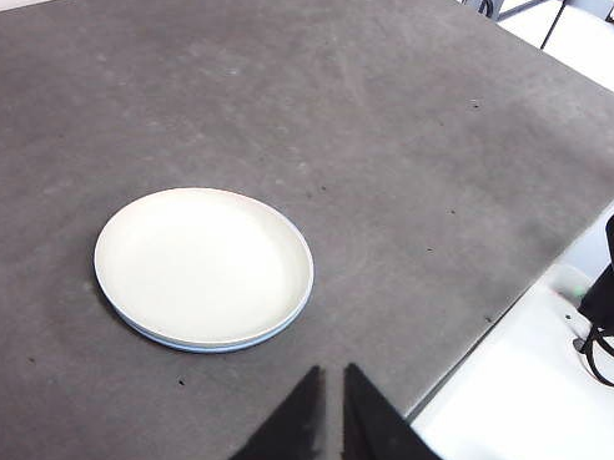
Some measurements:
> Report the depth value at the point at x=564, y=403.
54.4 cm
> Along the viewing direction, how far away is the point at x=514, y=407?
53.3 cm
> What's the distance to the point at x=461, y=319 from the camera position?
59.0 cm
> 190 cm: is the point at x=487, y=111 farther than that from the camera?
no
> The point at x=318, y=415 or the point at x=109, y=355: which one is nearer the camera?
the point at x=318, y=415
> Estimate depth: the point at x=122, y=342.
51.1 cm
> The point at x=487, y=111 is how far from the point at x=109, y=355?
66.0 cm
